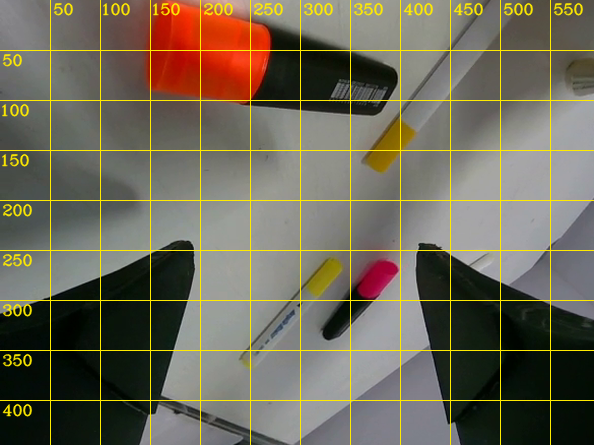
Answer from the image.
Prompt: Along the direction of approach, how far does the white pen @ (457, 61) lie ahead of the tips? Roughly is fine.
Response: Approximately 4 inches.

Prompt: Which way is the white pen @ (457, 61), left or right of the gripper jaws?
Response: Right, no doubt.

